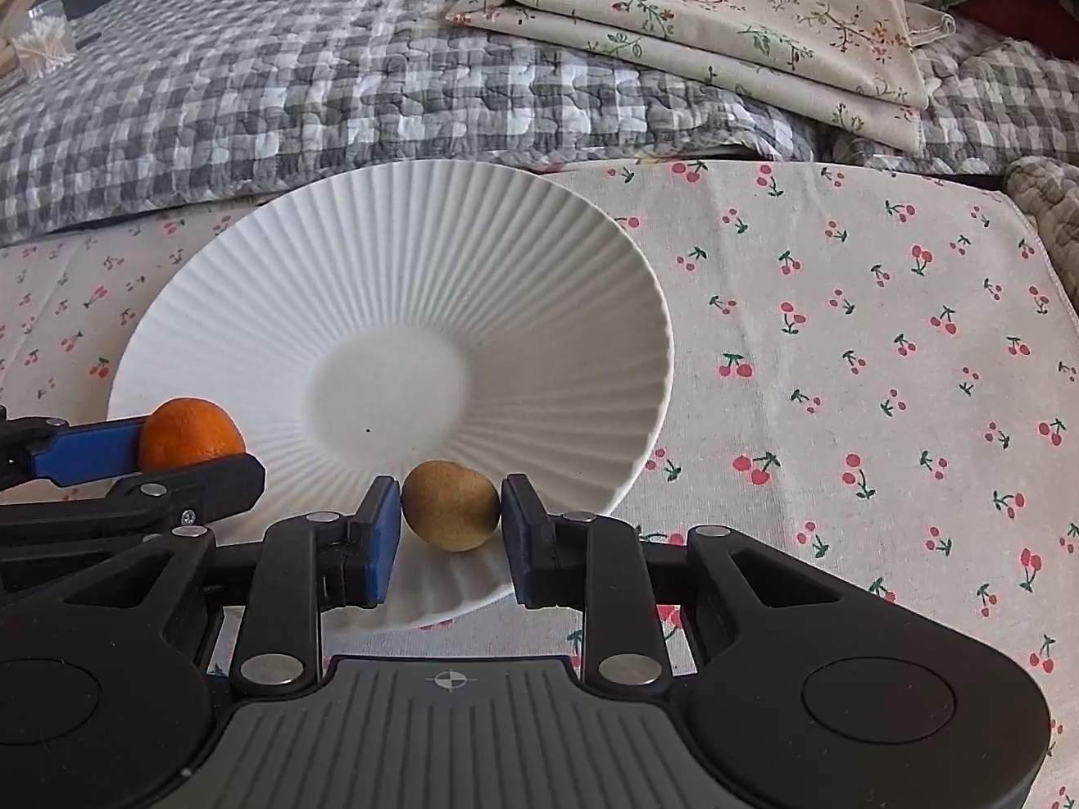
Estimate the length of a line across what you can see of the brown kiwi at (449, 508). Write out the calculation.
Physical span ≈ 2.1 cm
Edge pixels: (442, 552), (457, 464)
Span in pixels = √((457 - 442)² + (552 - 464)²) = 89 px
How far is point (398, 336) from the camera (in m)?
0.261
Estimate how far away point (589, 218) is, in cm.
23.9
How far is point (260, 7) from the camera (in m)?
0.472
